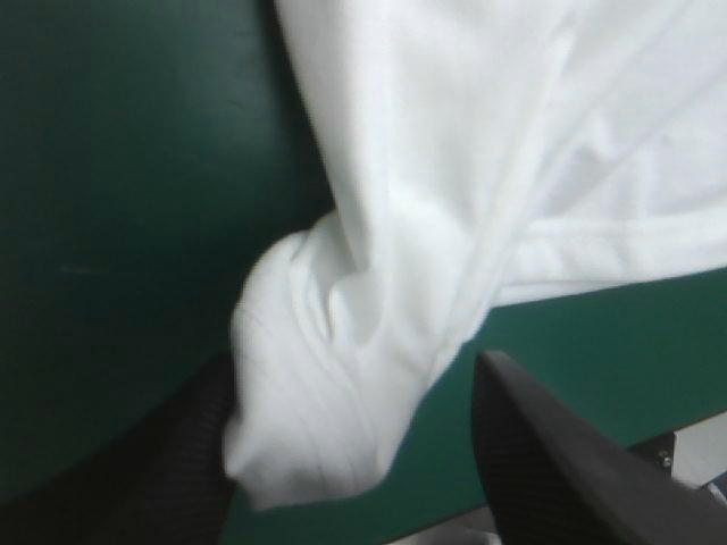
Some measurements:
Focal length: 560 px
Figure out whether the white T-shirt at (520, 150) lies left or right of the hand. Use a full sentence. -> Aligning the TCP with the white T-shirt at (520, 150) requires a shift to the right.
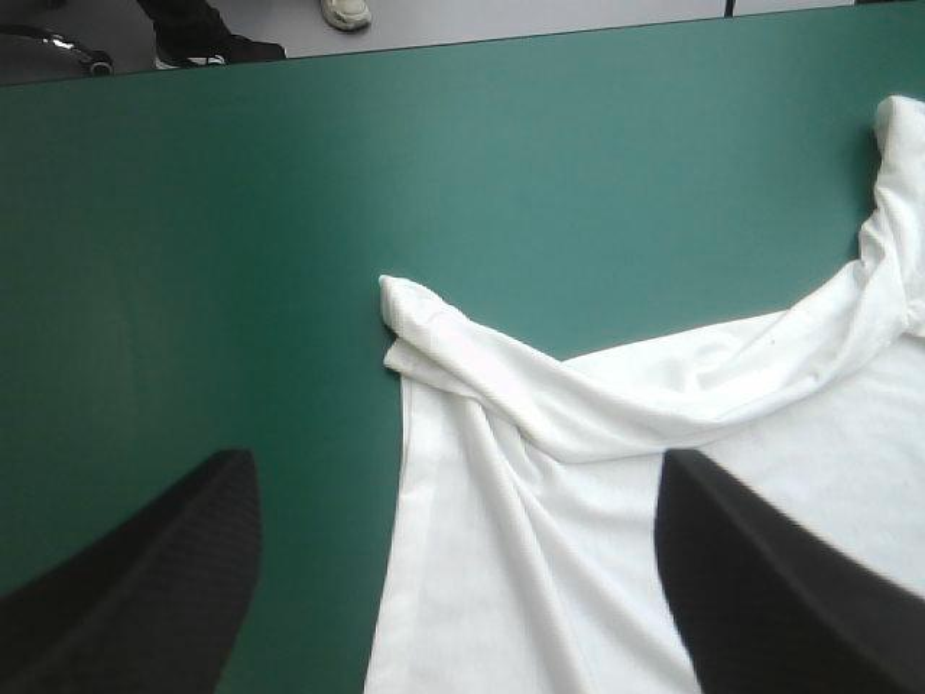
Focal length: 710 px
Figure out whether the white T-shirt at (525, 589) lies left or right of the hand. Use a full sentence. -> Aligning the TCP with the white T-shirt at (525, 589) requires a shift to the right.
